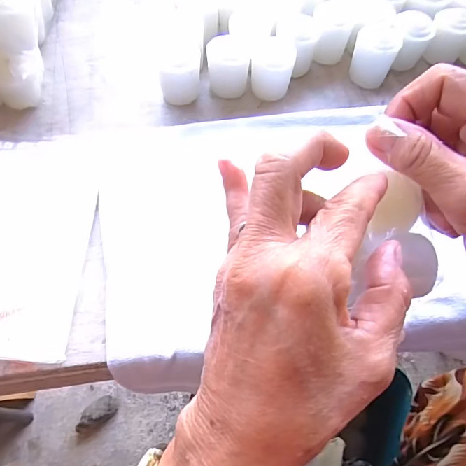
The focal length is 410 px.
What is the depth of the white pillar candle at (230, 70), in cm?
36.8
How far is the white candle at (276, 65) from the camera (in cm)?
36.6
